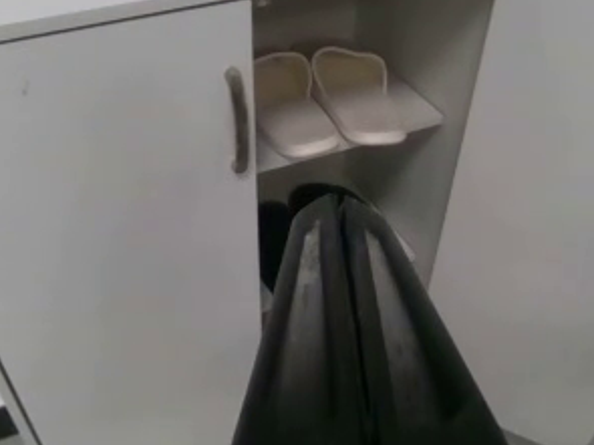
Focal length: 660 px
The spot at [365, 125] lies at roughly 63.1 cm from the camera.
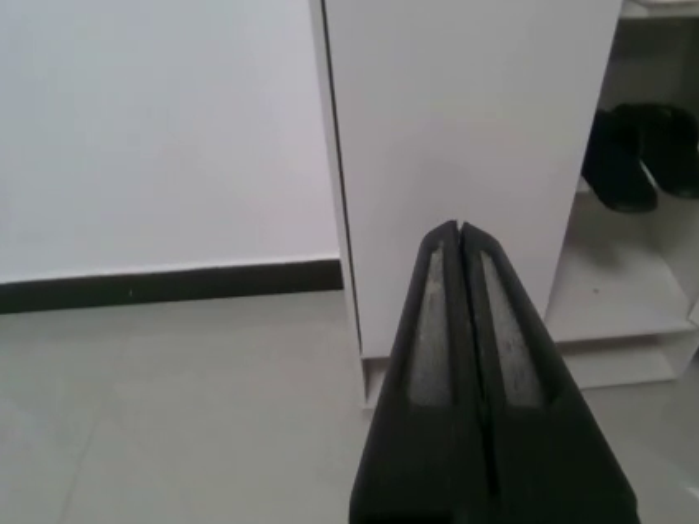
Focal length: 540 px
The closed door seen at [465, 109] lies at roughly 45.4 cm from the camera.
